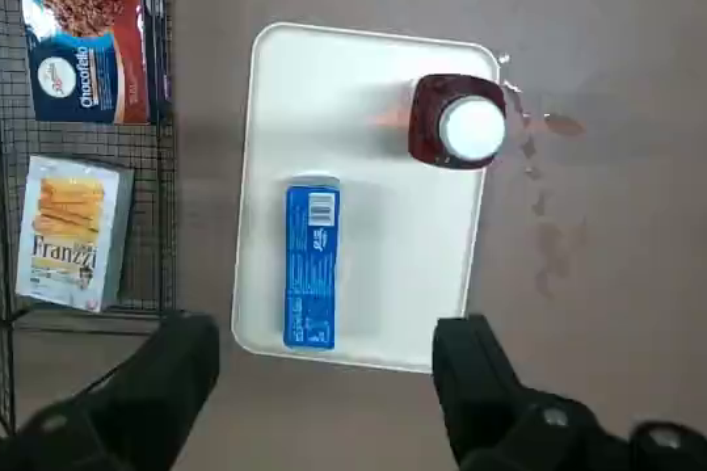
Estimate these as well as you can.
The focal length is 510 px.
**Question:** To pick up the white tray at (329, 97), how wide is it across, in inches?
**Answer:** roughly 10.6 in

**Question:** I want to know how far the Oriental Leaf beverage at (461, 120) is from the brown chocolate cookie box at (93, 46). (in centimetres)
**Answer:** roughly 38.0 cm

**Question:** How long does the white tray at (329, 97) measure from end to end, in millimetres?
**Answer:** roughly 385 mm

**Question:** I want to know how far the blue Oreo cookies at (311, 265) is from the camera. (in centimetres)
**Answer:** roughly 52.2 cm

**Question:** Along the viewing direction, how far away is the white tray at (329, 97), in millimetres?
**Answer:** roughly 556 mm

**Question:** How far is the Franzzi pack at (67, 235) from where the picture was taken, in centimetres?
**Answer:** roughly 53.6 cm

